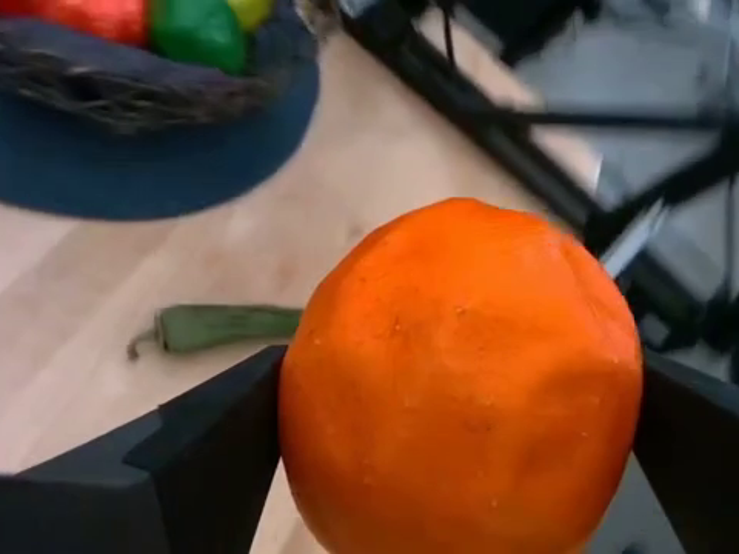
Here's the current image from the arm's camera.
<question>Depth to the orange located at x=462, y=377, please. Report lengths in centimetres. No need to be exact. Answer in JSON.</question>
<answer>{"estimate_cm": 7}</answer>
<question>The spot at x=177, y=59 vs the spot at x=667, y=411: how much deeper into the scene is the first? Report lengths in centimetres. No need to be exact. Answer in JSON.</question>
<answer>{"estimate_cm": 29}</answer>
<question>Is the spot at x=22, y=59 more than 20 centimeters from where the picture was taken? Answer in JSON.</question>
<answer>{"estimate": true}</answer>
<question>Could you estimate how far the spot at x=411, y=330 is from the camera? Report lengths in centimetres. No need to be exact. Answer in JSON.</question>
<answer>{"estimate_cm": 8}</answer>
<question>Which is further off, the spot at x=613, y=242 or the spot at x=26, y=457? Answer in JSON.</question>
<answer>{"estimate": "spot at x=613, y=242"}</answer>
